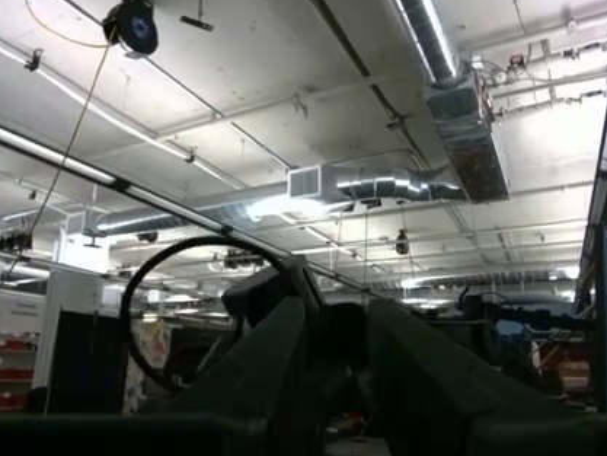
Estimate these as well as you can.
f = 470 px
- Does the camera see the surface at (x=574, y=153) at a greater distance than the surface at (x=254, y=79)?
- yes
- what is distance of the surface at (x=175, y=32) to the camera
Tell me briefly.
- Measured from the camera, the surface at (x=175, y=32) is 239 cm away.
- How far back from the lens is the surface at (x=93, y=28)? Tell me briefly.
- The surface at (x=93, y=28) lies at roughly 233 cm from the camera.
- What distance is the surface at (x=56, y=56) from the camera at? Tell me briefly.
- The depth of the surface at (x=56, y=56) is 247 cm.
